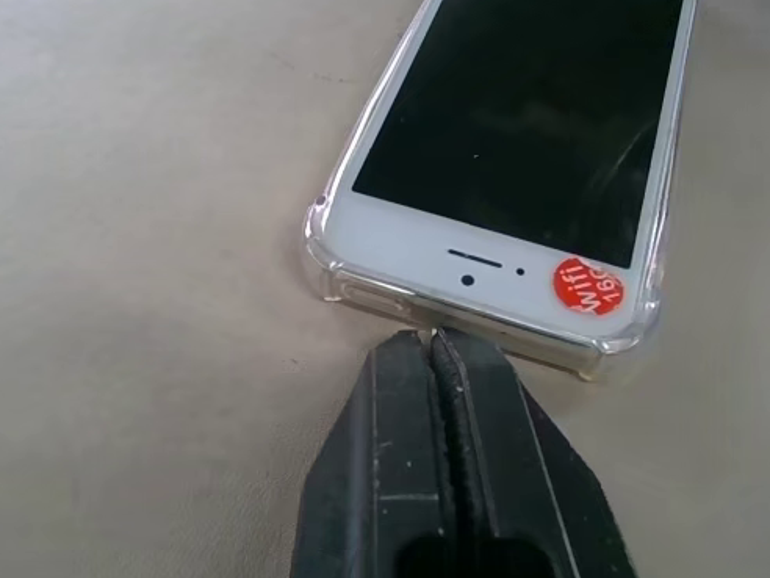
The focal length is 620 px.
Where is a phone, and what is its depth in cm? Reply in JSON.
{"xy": [492, 205], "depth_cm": 11.5}
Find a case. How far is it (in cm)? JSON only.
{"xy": [597, 359], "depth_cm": 10.2}
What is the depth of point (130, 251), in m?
0.116
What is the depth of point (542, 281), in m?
0.107
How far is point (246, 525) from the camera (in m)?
0.089
